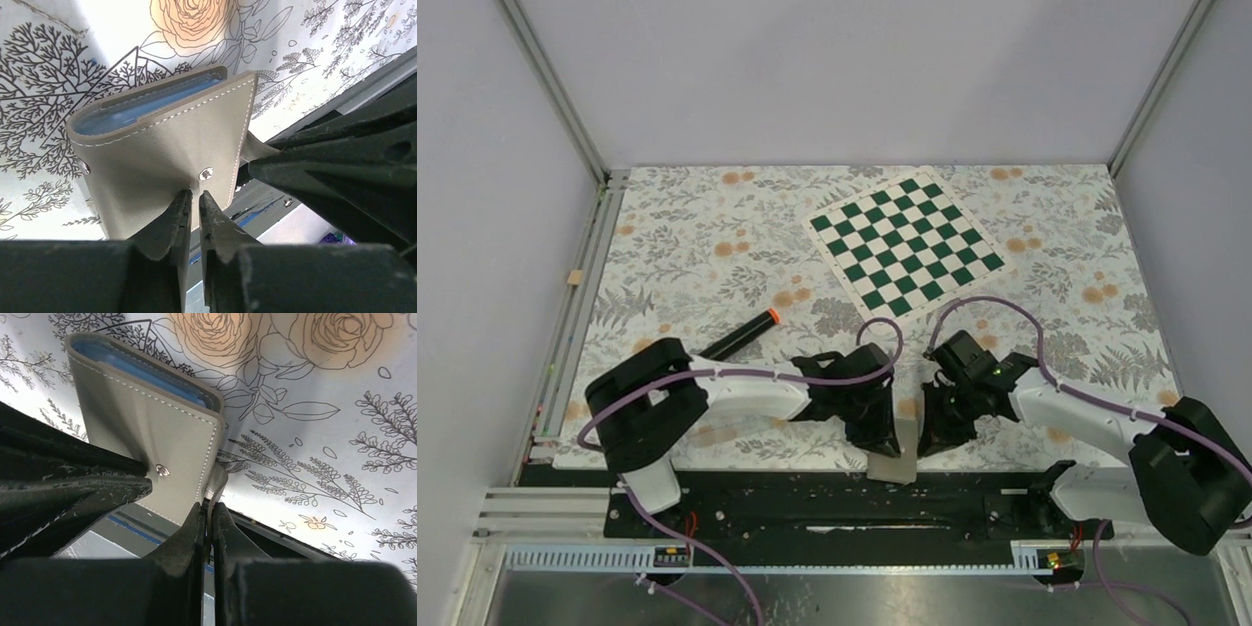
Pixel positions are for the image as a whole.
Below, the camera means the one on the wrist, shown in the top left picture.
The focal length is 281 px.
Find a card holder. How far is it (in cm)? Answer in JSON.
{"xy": [161, 143], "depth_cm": 10.7}
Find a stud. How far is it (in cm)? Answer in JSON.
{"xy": [205, 173], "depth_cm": 13.9}
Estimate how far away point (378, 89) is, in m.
0.24
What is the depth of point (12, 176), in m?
0.10
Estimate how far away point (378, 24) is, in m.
0.19
